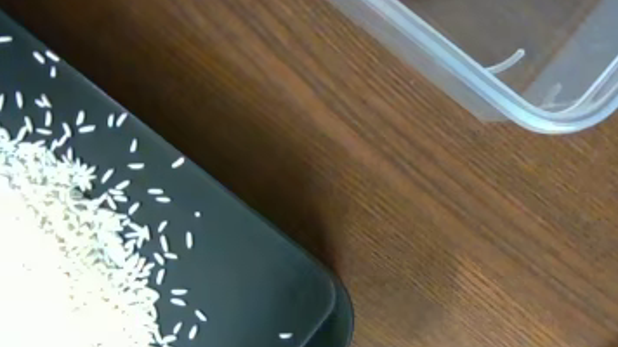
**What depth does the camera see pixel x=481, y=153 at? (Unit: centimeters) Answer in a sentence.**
The z-distance from the camera to pixel x=481, y=153 is 24.1 centimeters.

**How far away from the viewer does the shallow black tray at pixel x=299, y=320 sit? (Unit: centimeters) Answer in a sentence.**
Looking through the camera, the shallow black tray at pixel x=299, y=320 is about 24.8 centimeters away.

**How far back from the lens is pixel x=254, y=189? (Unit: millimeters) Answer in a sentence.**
The distance between the lens and pixel x=254, y=189 is 253 millimeters.

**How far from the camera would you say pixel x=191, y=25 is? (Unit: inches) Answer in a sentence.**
The range from the camera to pixel x=191, y=25 is 10.1 inches.

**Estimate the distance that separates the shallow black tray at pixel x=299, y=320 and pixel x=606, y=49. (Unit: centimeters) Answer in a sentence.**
Measured point to point, the shallow black tray at pixel x=299, y=320 and pixel x=606, y=49 are 17.9 centimeters apart.

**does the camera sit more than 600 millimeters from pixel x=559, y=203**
nope

